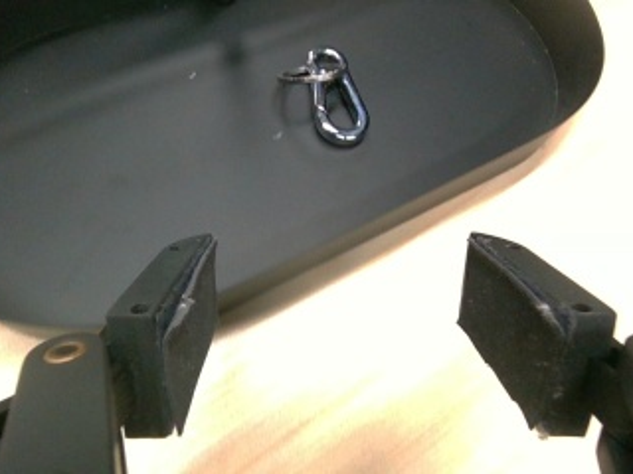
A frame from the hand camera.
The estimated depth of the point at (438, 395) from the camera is 152 mm.
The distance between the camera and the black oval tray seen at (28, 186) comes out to 157 mm.
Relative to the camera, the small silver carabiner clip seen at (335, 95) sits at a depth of 197 mm.
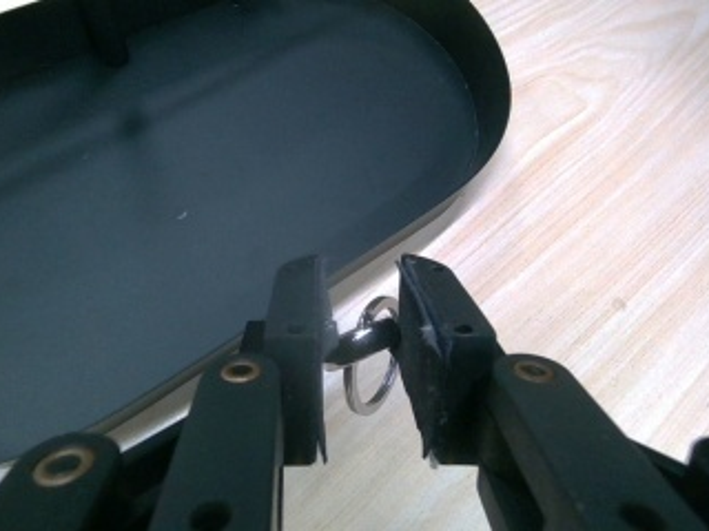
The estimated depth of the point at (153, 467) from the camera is 64 mm.
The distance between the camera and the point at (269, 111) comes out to 218 mm.
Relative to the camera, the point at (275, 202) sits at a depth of 202 mm.
